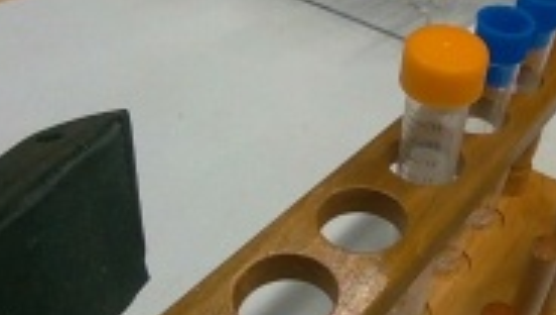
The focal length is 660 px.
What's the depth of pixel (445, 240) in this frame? The camera is 6.6 in from pixel (445, 240).
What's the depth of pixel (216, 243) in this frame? The camera is 10.9 in from pixel (216, 243).
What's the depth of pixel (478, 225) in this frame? The camera is 10.1 in from pixel (478, 225).
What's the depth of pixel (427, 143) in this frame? The camera is 6.4 in from pixel (427, 143).
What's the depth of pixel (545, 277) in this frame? The camera is 6.7 in from pixel (545, 277).
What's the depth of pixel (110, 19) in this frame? The camera is 16.8 in from pixel (110, 19).
